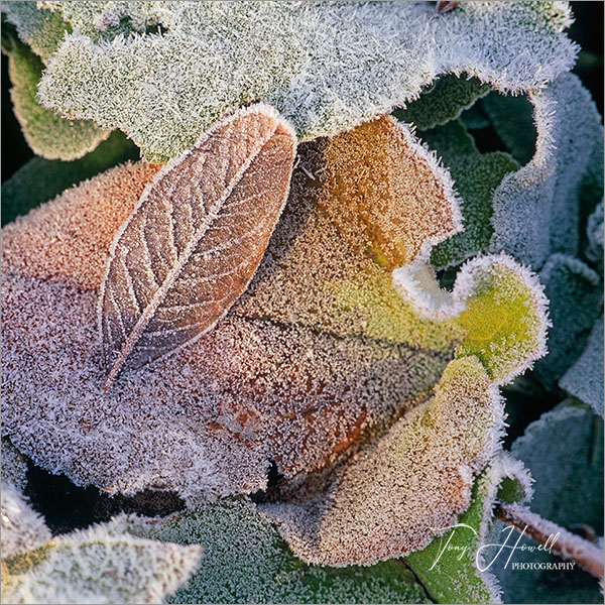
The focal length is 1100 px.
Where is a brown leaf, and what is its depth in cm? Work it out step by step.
Location: (196, 238)
Endpoints: (107, 387), (276, 115)
Span in the image = √((276 − 107)² + (387 − 115)²) = 320 px
Physical span ≈ 6.7 cm
Depth = focal length × physical span / span in the image = 1100 × 6.7 / 320 = 23.0 cm
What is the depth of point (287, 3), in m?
0.24
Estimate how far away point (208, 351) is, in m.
0.24
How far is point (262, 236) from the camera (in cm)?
23.3
